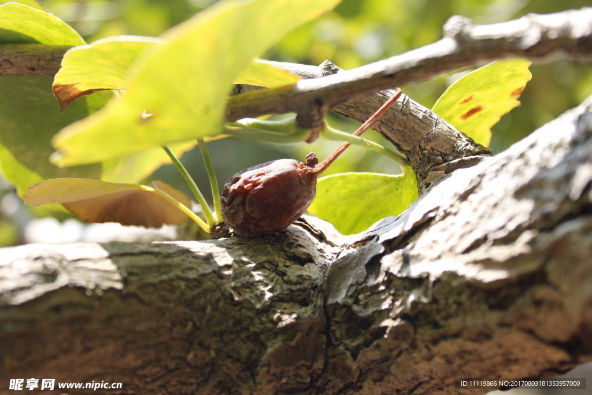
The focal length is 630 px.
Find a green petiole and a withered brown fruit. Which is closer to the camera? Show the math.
Green petiole: pixel (302, 135), depth ~ 12.6 cm
Withered brown fruit: pixel (278, 189), depth ~ 14.6 cm
Depths: 12.6 < 14.6
Closer: green petiole
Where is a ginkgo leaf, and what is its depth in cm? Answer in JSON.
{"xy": [118, 60], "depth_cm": 13.2}
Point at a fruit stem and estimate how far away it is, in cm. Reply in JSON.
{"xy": [358, 132], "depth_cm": 15.2}
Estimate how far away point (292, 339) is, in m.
0.134
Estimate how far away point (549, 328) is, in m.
0.117
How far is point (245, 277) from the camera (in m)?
0.139
